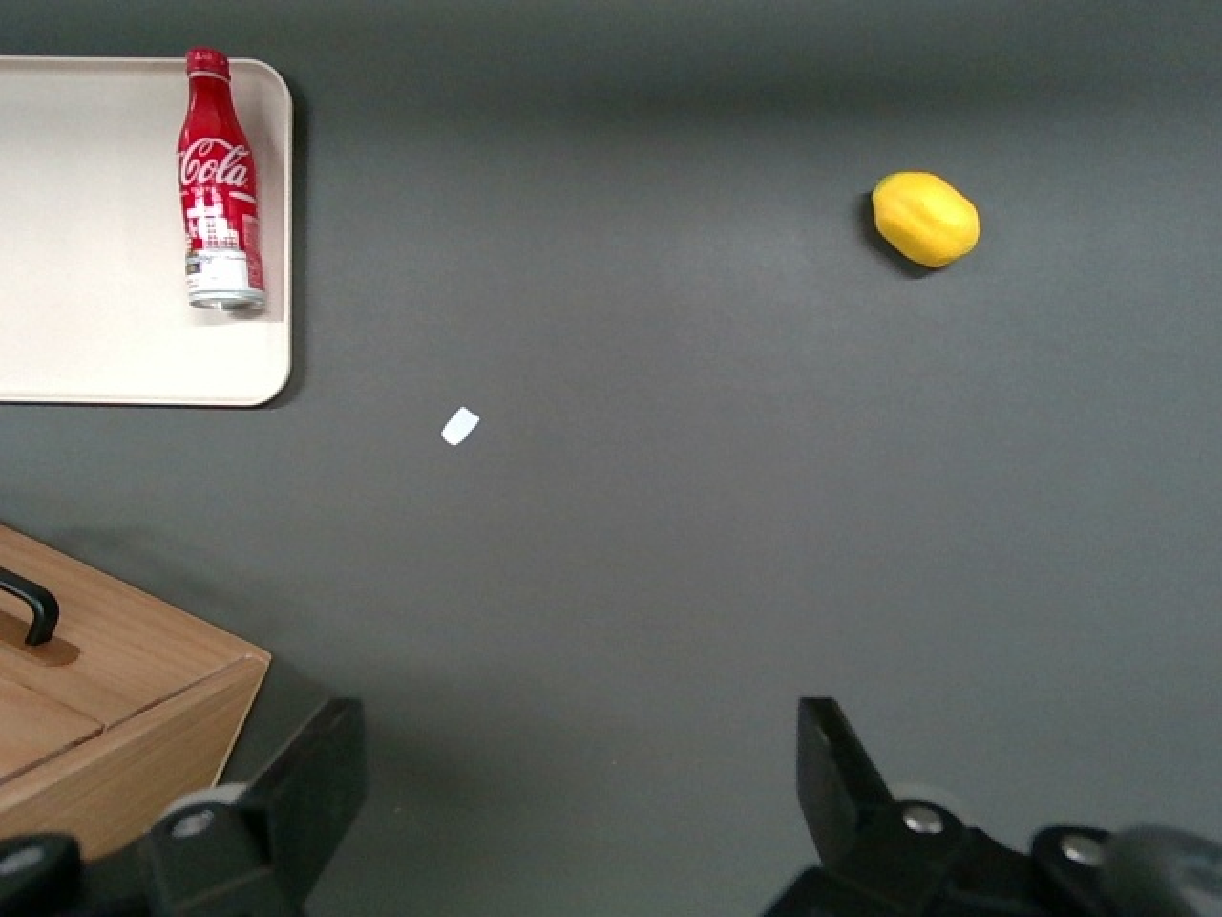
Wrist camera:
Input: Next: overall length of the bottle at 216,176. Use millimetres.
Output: Approximately 190 mm.
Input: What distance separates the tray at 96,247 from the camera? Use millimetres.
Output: Approximately 579 mm.
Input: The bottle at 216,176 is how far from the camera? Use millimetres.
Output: Approximately 532 mm.
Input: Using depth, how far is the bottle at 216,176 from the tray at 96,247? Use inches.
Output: Approximately 5.4 in.
